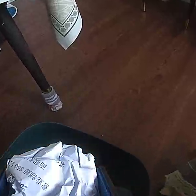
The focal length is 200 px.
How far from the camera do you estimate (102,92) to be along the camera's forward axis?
743 millimetres

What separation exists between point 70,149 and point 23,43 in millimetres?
443

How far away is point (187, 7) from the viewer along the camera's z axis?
4.225 ft

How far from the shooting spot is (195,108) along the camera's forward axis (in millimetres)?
695

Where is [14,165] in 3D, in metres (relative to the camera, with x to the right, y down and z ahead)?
(-0.045, 0.037, 0.099)

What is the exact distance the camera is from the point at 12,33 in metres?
0.449

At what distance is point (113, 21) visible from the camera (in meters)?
1.106

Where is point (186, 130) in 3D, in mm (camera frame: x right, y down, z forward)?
(307, 100, 633)

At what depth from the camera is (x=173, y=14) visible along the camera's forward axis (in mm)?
1193

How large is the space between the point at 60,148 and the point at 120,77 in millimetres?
698

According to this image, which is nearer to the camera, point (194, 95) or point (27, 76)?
point (194, 95)

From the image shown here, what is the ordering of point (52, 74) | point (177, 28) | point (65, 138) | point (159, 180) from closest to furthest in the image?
point (65, 138)
point (159, 180)
point (52, 74)
point (177, 28)

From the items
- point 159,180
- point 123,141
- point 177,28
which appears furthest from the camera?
point 177,28

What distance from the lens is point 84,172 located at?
107 mm

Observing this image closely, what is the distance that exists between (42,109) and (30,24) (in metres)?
0.694

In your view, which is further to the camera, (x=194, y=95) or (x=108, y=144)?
(x=194, y=95)

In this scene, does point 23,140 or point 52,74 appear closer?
point 23,140

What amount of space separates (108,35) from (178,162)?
2.286 feet

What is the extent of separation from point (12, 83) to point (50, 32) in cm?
41.9

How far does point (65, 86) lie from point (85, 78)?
0.086 meters

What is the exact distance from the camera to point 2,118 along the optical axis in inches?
26.34

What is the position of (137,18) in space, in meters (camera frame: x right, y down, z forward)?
(0.256, -0.475, 1.134)

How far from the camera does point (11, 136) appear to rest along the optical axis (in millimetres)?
620
